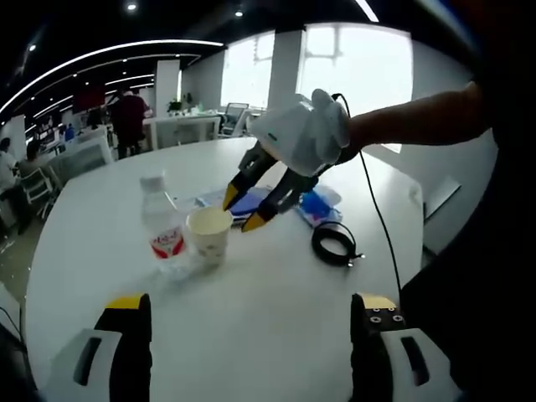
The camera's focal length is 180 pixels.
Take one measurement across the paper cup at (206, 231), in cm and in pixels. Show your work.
True size ≈ 8.4 cm
Edges: (201, 256), (212, 206)
Size in the image = √((212 − 201)² + (256 − 206)²) = 51 px
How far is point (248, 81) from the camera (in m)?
3.010
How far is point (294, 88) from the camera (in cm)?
233.0
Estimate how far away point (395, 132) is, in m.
0.158
